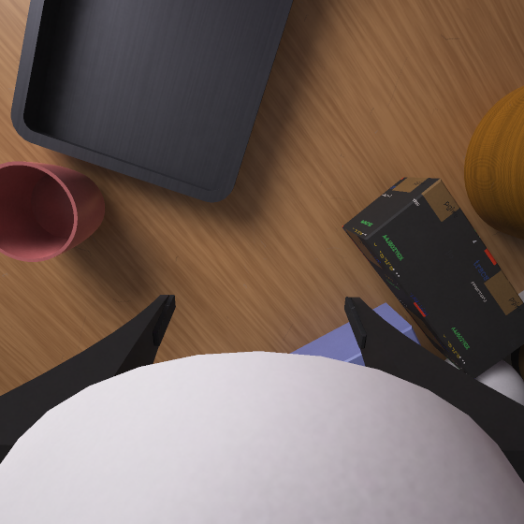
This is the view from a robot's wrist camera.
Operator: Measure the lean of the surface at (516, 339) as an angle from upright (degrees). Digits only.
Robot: 90
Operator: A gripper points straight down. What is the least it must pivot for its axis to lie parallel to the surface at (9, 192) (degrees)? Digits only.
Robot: 4
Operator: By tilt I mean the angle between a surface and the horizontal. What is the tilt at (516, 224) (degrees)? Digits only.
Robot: 86
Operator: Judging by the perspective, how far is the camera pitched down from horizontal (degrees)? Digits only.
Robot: 76
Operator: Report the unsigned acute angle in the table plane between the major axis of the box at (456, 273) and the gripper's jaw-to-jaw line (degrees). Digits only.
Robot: 50
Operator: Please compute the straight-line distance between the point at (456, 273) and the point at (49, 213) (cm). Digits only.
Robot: 18.7
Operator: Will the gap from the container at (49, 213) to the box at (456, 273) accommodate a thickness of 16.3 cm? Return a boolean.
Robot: False
